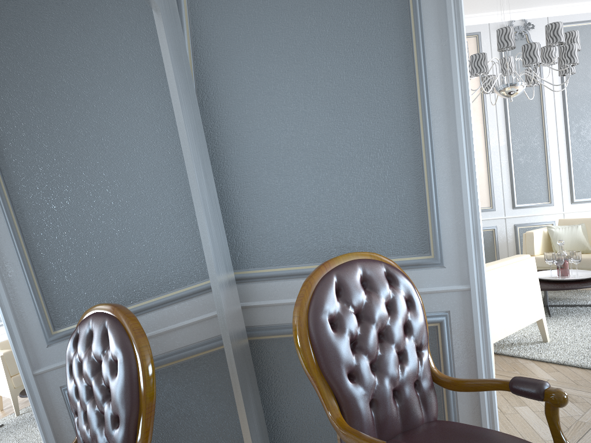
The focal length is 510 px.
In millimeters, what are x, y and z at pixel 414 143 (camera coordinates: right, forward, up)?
(397, 1714, 230)

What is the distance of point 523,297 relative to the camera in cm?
298

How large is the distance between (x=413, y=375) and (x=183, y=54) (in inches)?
46.9

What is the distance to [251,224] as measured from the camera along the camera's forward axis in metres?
1.75

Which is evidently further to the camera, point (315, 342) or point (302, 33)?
point (302, 33)

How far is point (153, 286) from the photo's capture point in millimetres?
973

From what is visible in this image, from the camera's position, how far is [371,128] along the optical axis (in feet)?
5.64

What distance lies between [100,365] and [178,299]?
0.39m

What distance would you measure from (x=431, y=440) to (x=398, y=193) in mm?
762

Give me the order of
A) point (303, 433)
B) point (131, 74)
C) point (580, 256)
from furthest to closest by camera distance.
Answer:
1. point (580, 256)
2. point (303, 433)
3. point (131, 74)

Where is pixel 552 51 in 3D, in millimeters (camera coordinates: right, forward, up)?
(2019, 4019, 1265)

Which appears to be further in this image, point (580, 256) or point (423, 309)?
point (580, 256)

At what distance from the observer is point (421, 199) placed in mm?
1717

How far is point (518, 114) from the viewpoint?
5.24 metres

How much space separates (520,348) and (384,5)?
227 cm

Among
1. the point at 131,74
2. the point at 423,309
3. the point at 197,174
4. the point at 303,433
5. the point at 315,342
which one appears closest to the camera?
the point at 131,74

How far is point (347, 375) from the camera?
4.45 feet

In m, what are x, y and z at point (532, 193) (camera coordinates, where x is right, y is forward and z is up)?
(2.44, 5.26, 0.20)

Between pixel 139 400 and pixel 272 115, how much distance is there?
113 centimetres

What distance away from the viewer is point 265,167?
1742mm

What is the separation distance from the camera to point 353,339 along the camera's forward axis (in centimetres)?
140

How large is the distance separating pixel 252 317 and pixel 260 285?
0.12 metres

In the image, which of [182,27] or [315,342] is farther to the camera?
[182,27]
